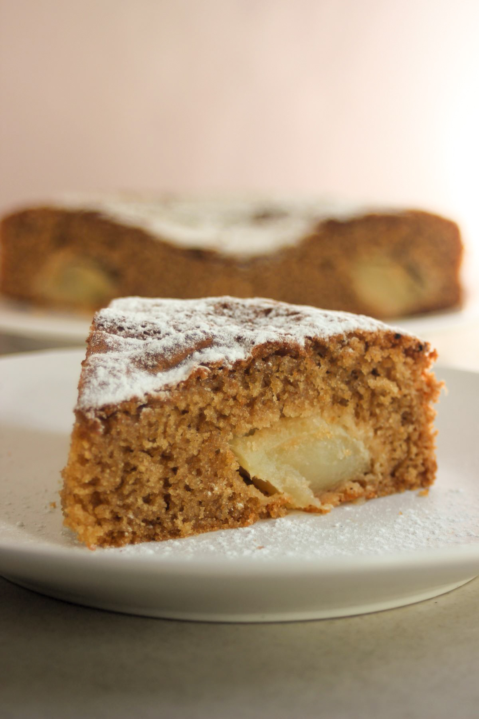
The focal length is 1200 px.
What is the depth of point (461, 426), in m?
0.359
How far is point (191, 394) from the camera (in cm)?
29.6
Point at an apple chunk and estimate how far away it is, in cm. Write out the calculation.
Position in the image: (303, 457)
Edges: (236, 457), (370, 456)
Span in pixels = sqrt((370 - 236)^2 + (457 - 456)^2) = 134 px
Physical span ≈ 3.5 cm
Distance = focal length * physical span / span in pixels = 1200 * 3.5 / 134 = 31.3 cm
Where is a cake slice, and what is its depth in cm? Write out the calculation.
Position in the image: (240, 417)
Edges: (73, 437), (438, 391)
Span in pixels = sqrt((438 - 73)^2 + (437 - 391)^2) = 368 px
Physical span ≈ 9.5 cm
Distance = focal length * physical span / span in pixels = 1200 * 9.5 / 368 = 31.0 cm
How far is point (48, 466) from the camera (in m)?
0.329
